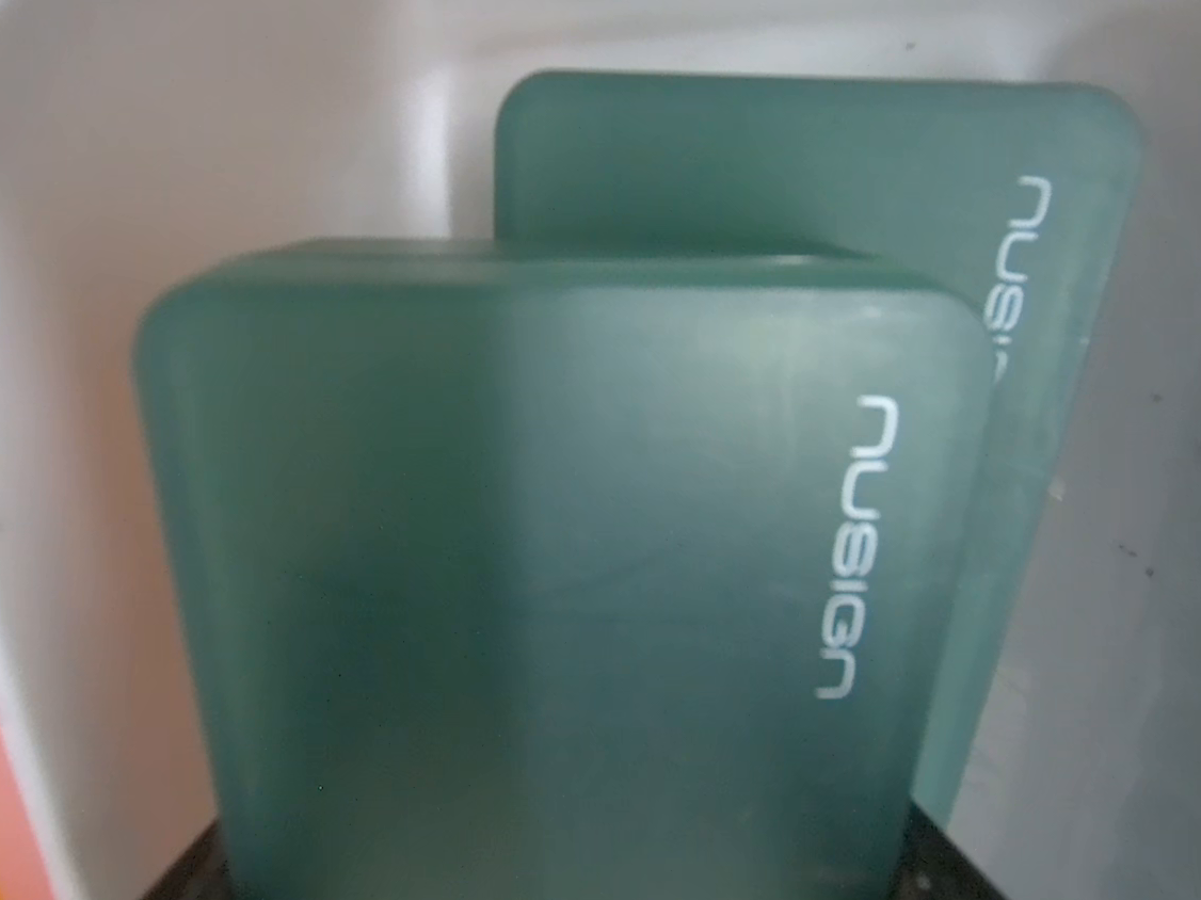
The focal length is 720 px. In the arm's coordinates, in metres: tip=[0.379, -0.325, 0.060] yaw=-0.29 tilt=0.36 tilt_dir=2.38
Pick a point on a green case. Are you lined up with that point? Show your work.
Green case: pixel (974, 183)
Spot straight below the gripper: (634, 638)
Gap right in the image ≈ 0.040 m
Gap up in the image ≈ 0.075 m
Image right, in the arm's axes = (cos(yaw), sin(yaw)) = (cos(-0.29), sin(-0.29)) = (0.958, -0.286)
Image up, in the arm's axes = (-sin(yaw), cos(yaw)) = (0.286, 0.958)
Move = gap right · image right + gap up · image up = 0.040 · (0.958, -0.286) + 0.075 · (0.286, 0.958) = (0.060, 0.060) m
New position = tip + move = (0.379, -0.325) + (0.060, 0.060) = (0.439, -0.265) m
Distance to move = √(0.060² + 0.060²) = 0.085 m
Lined up (within 0.02 m)? 0.085 ≥ 0.02, so no
